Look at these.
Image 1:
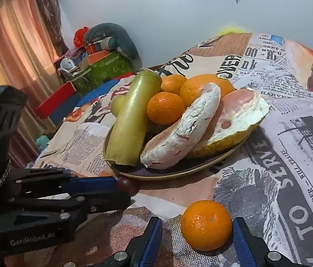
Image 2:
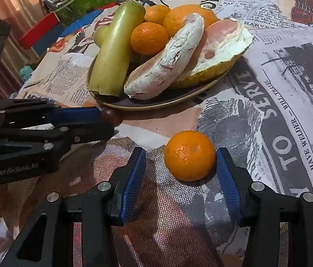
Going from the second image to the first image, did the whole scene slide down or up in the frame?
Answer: down
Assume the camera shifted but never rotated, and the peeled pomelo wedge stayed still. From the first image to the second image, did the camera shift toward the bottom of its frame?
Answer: yes
